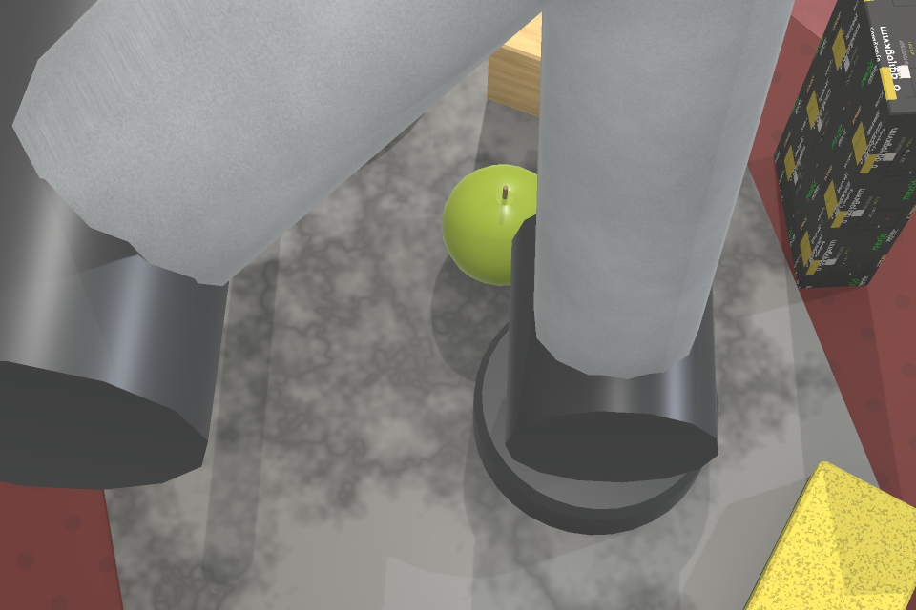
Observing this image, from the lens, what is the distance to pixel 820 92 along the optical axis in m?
0.698

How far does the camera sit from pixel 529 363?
0.596m

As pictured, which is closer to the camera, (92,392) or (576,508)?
(92,392)

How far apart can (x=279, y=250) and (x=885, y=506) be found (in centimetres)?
34.4

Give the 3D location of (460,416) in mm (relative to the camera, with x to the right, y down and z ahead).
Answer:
(1, 58, 722)

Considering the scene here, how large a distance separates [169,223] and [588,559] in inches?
16.51

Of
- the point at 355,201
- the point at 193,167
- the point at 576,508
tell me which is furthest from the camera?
the point at 355,201

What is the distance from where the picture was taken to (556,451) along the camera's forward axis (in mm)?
612

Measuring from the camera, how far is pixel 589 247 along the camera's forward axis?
478mm

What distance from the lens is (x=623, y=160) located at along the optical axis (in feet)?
1.375

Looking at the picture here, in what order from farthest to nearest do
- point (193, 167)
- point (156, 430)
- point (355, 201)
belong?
point (355, 201) > point (156, 430) > point (193, 167)

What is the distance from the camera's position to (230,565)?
687 millimetres

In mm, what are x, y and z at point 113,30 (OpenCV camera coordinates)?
(-77, -62, 311)

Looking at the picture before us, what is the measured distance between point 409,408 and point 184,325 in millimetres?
399

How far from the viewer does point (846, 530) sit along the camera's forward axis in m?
0.671

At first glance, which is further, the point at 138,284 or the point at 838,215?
the point at 838,215

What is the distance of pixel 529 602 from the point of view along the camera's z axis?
0.680 metres

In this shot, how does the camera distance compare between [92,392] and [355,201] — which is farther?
[355,201]

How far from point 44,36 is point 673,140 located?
0.583 ft

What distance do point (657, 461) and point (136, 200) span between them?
357mm

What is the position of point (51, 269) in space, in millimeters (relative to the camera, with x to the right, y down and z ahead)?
(-91, -8, 310)

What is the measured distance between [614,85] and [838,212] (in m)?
0.325

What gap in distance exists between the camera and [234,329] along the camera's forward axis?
74.2 centimetres
